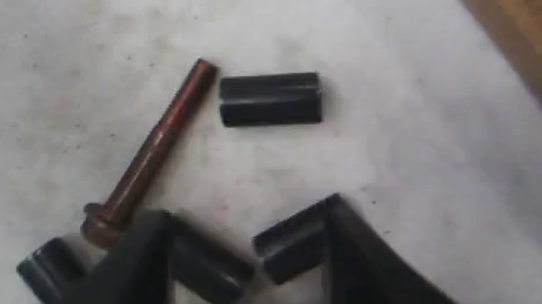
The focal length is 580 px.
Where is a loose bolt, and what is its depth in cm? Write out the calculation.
Position in the image: (151, 153)
Edges: (88, 240), (219, 68)
Size in pixels = sqrt((219 - 88)^2 + (240 - 68)^2) = 216 px
Real size ≈ 7.4 cm
Distance from the camera = focal length * real size / size in pixels = 580 * 7.4 / 216 = 19.9 cm
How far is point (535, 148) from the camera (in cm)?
19.6
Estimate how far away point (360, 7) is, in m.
0.20
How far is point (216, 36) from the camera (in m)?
0.21
